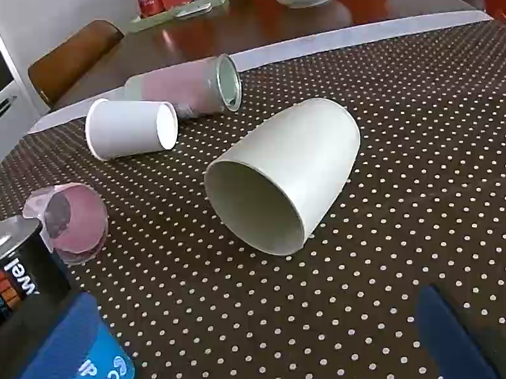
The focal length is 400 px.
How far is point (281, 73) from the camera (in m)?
0.516
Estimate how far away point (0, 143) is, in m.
1.351
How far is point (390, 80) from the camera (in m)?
0.425
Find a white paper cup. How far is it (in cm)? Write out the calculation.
Location: (120, 129)
Endpoints: (131, 101), (131, 154)
Apparent size = 154 - 101 = 53 px
Physical size ≈ 5.9 cm
Depth = focal length × physical size / apparent size = 400 × 5.9 / 53 = 44.5 cm
